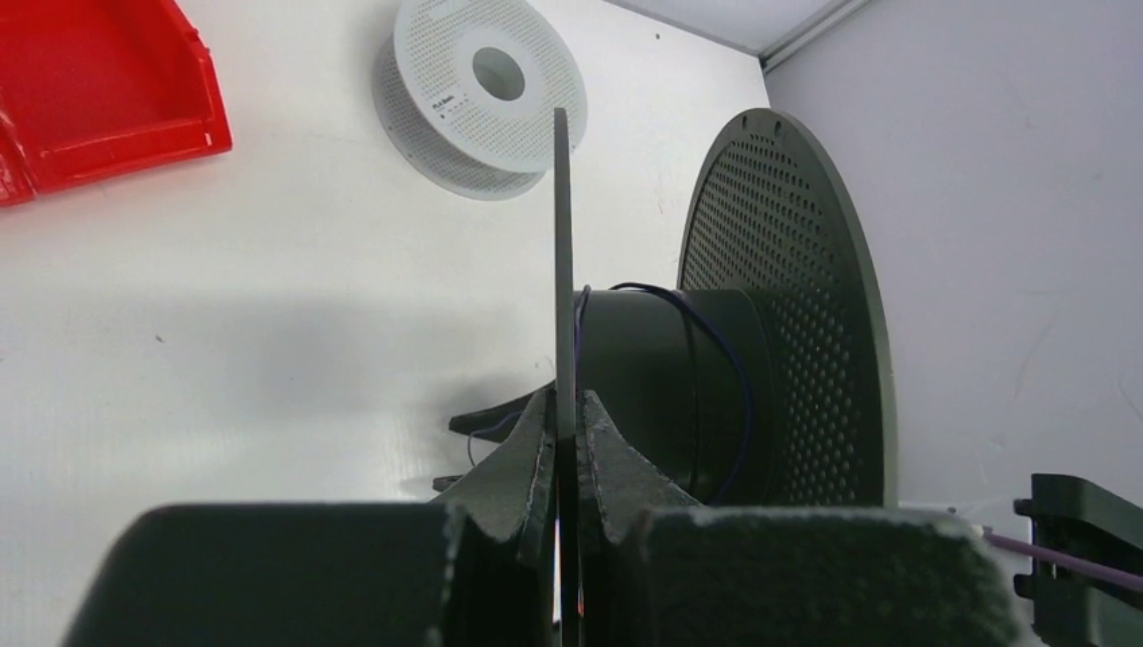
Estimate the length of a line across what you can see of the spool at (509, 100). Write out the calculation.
Real span ≈ 20.4 cm
Opposite edges: (375, 100), (585, 100)
Span in the image = 585 - 375 = 210 px
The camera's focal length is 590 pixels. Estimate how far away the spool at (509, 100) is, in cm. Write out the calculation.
Distance = focal length * real span / span in the image = 590 * 20.4 / 210 = 57.3 cm
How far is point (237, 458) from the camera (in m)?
0.415
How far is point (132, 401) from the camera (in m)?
0.388
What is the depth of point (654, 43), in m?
0.792
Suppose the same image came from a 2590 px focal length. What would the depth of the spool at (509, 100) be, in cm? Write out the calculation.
Distance = focal length * real span / span in the image = 2590 * 20.4 / 210 = 251.6 cm
